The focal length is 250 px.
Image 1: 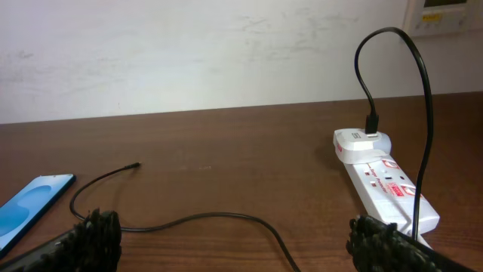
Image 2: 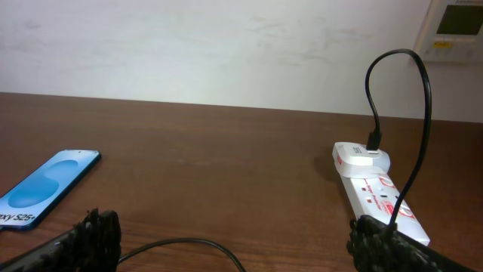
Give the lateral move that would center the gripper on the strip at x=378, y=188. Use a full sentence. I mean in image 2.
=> With respect to the gripper tips, the lateral displacement of the strip at x=378, y=188 is 0.187 m to the right.
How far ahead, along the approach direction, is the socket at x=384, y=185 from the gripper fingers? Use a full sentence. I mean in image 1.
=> The forward distance from the fingertips along the approach axis to the socket at x=384, y=185 is 0.180 m.
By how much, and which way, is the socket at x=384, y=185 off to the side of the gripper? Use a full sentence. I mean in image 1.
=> Lining my fingers up with the socket at x=384, y=185 takes a sideways move of 0.181 m to the right.
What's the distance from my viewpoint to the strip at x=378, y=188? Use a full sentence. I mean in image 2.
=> The distance between the camera and the strip at x=378, y=188 comes out to 0.330 m.
